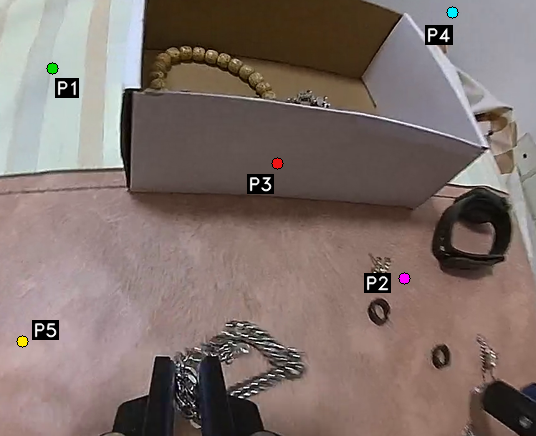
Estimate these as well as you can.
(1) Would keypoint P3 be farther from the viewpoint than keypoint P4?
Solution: Nope
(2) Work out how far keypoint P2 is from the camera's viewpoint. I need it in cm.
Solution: 20.8 centimeters
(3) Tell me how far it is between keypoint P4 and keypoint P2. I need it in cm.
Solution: 97.5 centimeters
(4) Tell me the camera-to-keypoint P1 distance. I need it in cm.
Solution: 19.7 centimeters
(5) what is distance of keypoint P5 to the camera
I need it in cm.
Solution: 12.7 centimeters
